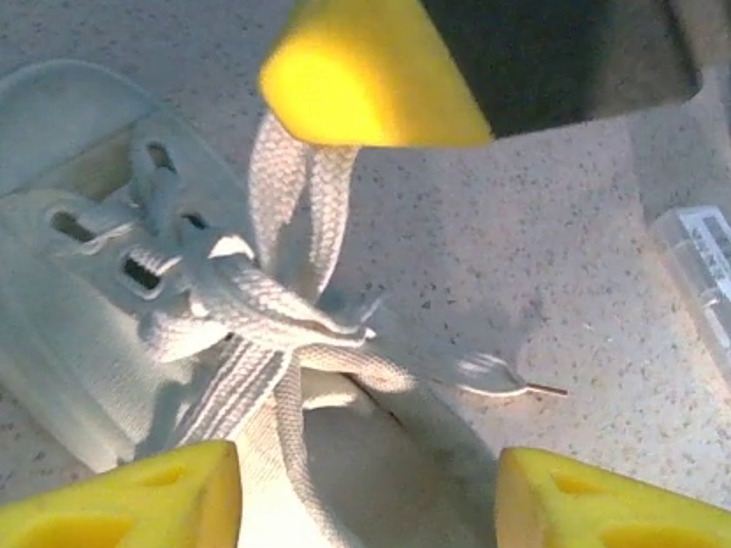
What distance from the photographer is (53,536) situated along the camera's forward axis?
7.3cm

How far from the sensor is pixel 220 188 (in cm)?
22.6

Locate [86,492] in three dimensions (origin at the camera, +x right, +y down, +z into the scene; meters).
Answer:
(-0.031, 0.024, 0.076)

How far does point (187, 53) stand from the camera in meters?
0.311

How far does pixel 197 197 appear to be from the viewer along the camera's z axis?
0.709 feet

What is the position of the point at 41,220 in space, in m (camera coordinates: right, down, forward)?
(-0.099, -0.016, 0.205)

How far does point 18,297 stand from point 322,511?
109mm

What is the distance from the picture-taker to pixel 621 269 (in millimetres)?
339

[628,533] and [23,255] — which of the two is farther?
[23,255]

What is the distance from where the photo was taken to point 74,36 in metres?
0.295

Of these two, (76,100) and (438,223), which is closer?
(76,100)

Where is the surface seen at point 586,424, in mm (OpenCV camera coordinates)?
(93, 63, 294)

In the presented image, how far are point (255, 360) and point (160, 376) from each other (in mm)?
47

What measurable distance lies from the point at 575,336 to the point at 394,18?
244 mm

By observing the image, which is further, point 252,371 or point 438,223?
point 438,223

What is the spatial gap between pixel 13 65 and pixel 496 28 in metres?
0.252

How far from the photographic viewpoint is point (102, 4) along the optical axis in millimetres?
308

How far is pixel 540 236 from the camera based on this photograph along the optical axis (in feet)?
1.090

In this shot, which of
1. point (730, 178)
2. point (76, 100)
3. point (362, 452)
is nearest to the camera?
point (362, 452)

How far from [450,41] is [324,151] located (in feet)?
0.116

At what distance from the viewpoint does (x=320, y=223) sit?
13.2 centimetres

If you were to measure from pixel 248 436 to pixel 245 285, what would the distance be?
0.046 meters

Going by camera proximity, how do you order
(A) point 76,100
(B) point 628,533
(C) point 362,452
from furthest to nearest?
(A) point 76,100 > (C) point 362,452 > (B) point 628,533
